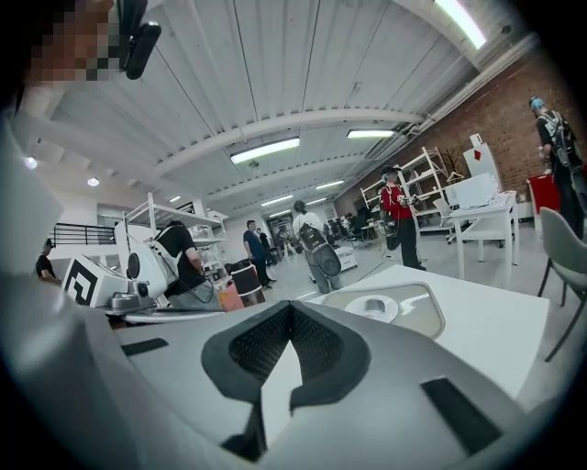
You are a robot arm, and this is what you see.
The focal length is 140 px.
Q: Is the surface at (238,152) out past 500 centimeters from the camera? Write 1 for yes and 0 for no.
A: 0
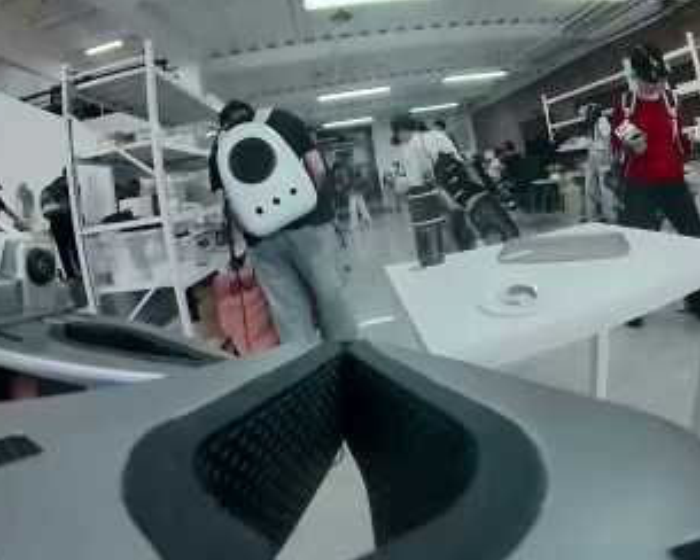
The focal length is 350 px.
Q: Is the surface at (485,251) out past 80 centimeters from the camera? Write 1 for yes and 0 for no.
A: 1
